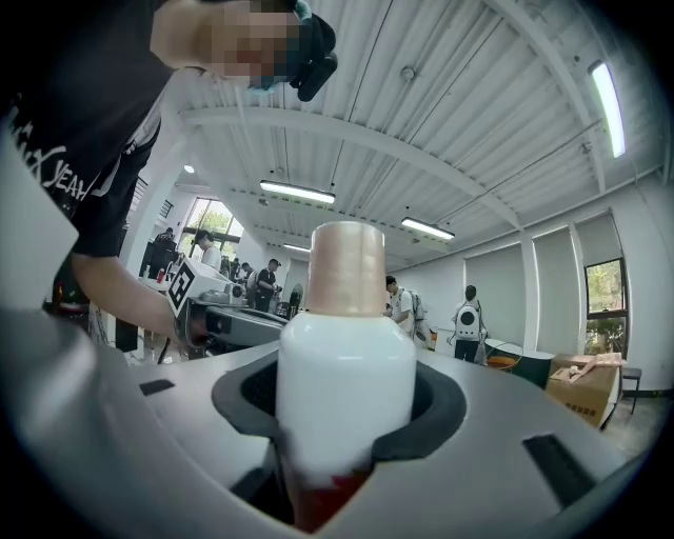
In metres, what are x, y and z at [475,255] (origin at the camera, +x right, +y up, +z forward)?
(3.477, 0.326, 3.311)

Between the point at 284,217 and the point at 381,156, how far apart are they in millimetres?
2986

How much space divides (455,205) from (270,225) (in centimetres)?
488.8

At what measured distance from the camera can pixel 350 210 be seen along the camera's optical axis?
10.888ft

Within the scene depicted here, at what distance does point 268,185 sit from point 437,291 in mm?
4936

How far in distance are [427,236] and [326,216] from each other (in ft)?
8.374

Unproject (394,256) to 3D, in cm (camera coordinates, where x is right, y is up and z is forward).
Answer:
(185.9, 39.2, 513.0)

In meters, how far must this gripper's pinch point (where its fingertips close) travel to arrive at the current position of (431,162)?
2.370

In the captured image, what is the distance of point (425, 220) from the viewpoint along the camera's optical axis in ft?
10.240

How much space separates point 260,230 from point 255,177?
2507 mm

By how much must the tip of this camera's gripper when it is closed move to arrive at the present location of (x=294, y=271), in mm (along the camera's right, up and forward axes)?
(-1640, -59, 5686)

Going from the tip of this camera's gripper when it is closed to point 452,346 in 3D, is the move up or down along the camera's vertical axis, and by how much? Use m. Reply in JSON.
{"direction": "down", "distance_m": 1.667}

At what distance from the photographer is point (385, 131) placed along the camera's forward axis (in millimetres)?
1473

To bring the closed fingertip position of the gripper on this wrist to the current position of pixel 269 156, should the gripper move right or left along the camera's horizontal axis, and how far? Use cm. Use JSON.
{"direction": "left", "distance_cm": 107.3}

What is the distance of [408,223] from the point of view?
271.9cm

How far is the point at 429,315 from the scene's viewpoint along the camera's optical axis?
429.0 centimetres

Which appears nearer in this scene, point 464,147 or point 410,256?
point 464,147

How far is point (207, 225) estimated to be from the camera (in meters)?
6.502

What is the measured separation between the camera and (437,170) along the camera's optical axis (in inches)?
65.12

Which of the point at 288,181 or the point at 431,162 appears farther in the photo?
the point at 288,181

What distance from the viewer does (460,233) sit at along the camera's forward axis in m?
3.196

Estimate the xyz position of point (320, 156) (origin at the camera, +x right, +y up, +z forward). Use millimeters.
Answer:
(-259, 1618, 2019)

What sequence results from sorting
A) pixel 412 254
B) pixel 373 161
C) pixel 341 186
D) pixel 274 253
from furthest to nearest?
pixel 274 253
pixel 412 254
pixel 341 186
pixel 373 161

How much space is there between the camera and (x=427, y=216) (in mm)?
2962

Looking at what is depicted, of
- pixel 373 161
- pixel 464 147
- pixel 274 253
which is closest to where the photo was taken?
pixel 464 147

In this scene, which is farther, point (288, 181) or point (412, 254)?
point (412, 254)

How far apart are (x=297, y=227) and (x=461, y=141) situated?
4297 mm
